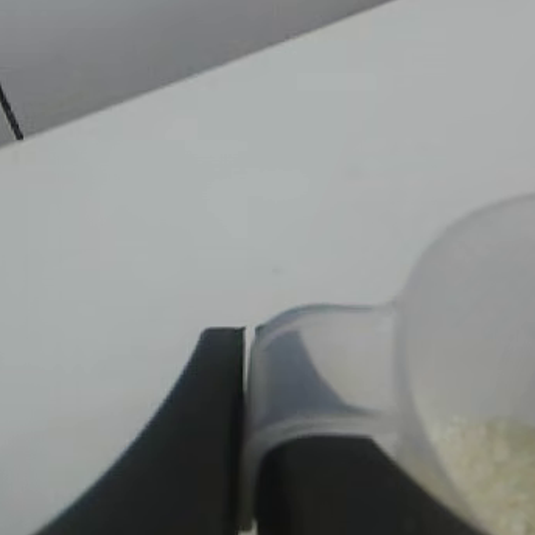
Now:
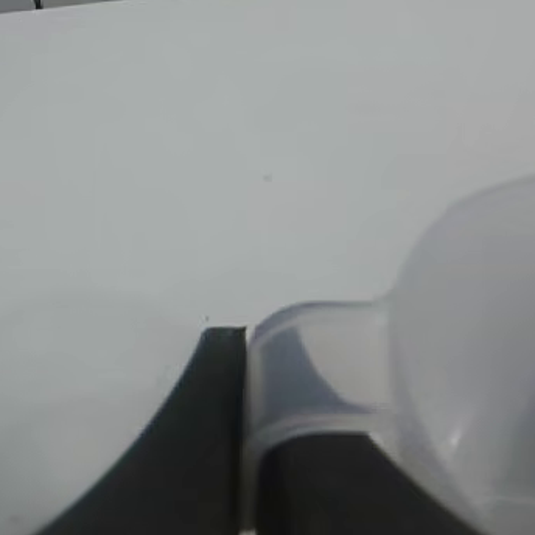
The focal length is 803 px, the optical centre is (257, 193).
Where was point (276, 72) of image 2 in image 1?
[255, 191]
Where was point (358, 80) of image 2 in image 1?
[335, 180]
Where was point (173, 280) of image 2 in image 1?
hidden
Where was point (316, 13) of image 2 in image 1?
[280, 122]
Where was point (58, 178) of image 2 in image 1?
[72, 351]
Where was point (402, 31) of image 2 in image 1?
[364, 121]
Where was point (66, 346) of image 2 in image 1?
hidden
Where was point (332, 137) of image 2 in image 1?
[323, 245]
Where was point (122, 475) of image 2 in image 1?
on the gripper
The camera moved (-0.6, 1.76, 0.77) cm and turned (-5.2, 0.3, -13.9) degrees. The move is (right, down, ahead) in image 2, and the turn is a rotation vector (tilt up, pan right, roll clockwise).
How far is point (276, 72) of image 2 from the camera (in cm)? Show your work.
Match in image 1: (255, 191)
Lens distortion: small
With the camera's turn undone = (255, 191) rotated by (5.2, -0.3, 13.9) degrees = (260, 118)
Disparity in y = 118 − 72 = 46 px
Pixels from centre = 118 − 193 = -75 px
Depth = (focal length × move down − pixels from centre × move ahead) ÷ disparity = (803 × 1.76 − (-75) × 0.77) ÷ 46 = (1413.28 − (-57.75)) ÷ 46 = 1471.03 ÷ 46 = 32.0 cm
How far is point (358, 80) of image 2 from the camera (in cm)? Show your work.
Match in image 1: (335, 180)
Lens distortion: small
With the camera's turn undone = (335, 180) rotated by (5.2, -0.3, 13.9) degrees = (341, 126)
Disparity in y = 126 − 80 = 46 px
Pixels from centre = 126 − 193 = -67 px
Depth = (focal length × move down − pixels from centre × move ahead) ÷ disparity = (803 × 1.76 − (-67) × 0.77) ÷ 46 = (1413.28 − (-51.59)) ÷ 46 = 1464.87 ÷ 46 = 31.8 cm
